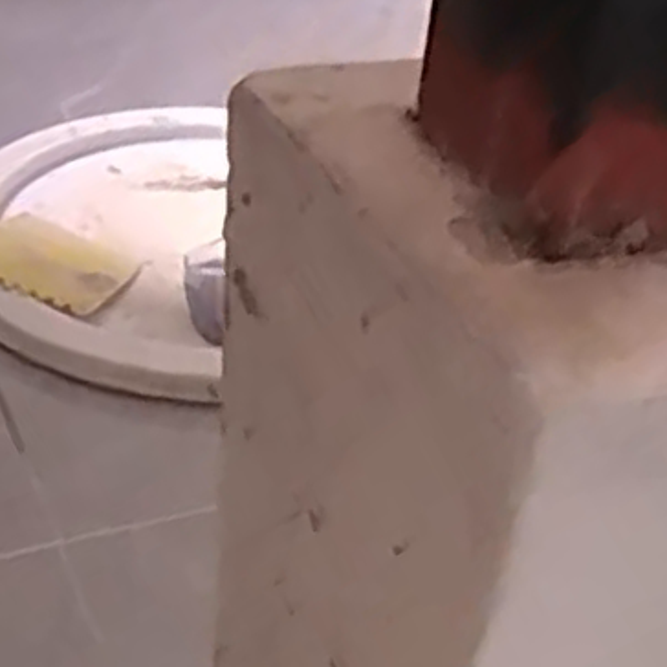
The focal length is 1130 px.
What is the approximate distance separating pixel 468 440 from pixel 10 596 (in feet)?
0.991

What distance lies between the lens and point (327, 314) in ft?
0.701

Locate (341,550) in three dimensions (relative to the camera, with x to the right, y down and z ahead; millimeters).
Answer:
(2, 44, 228)

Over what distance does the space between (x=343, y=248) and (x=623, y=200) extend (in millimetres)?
46

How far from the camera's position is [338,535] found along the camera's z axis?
0.229m

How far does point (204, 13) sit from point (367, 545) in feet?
3.017

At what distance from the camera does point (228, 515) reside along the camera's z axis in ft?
0.993

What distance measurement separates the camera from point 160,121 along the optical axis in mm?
751

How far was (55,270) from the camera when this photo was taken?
581 millimetres

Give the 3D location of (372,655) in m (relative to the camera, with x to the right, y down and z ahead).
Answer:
(0.008, 0.064, 0.222)

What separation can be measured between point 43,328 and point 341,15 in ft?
2.031

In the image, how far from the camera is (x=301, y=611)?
0.846 ft

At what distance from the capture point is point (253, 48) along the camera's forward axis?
104.2cm

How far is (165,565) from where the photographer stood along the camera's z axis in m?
0.436

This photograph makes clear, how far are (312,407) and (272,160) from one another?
49mm

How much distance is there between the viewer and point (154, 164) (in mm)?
723

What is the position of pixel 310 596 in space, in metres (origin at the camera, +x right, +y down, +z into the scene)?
(-0.005, 0.059, 0.251)
